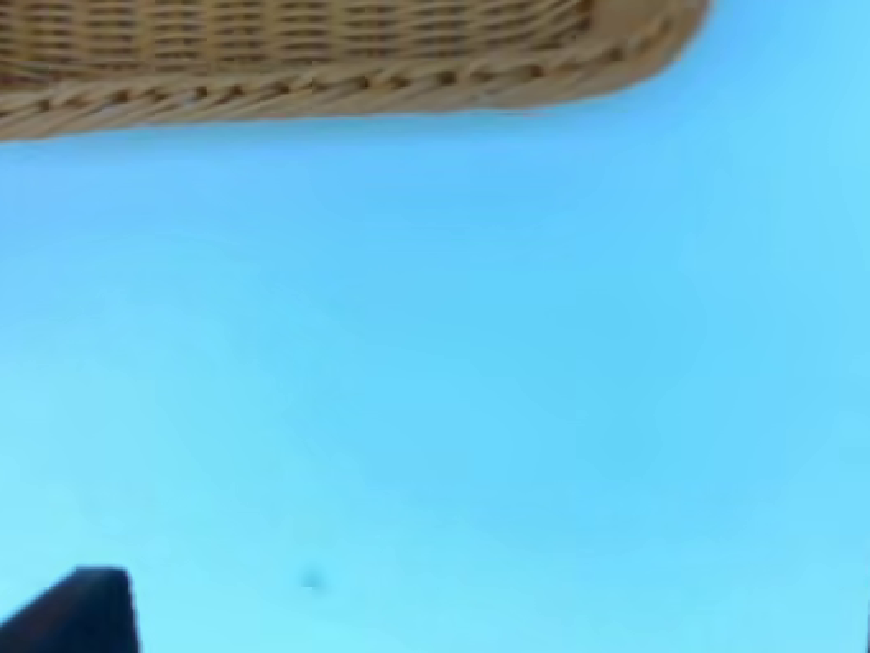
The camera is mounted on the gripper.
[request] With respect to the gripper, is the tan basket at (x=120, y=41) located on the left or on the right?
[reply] The answer is left.
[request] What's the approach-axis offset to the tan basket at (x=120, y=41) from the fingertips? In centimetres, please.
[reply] 27.8 centimetres from the fingertips.
